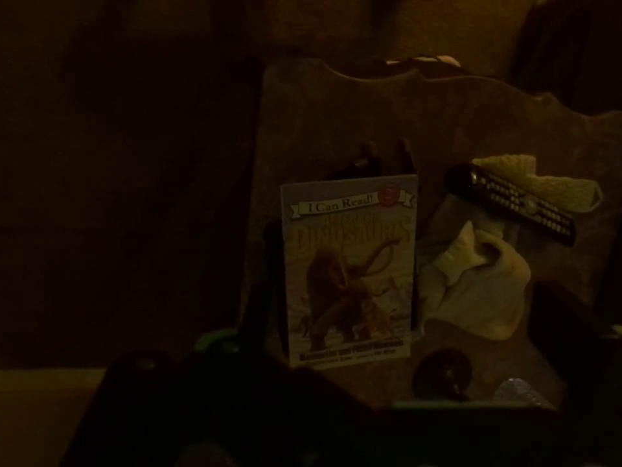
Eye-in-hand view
What's the camera's distance to the surface at (221, 95)? Reply in plain English. From the look of it, the surface at (221, 95) is 39.7 inches from the camera.
Locate a crumpled pale cloth with one point. (483, 286)
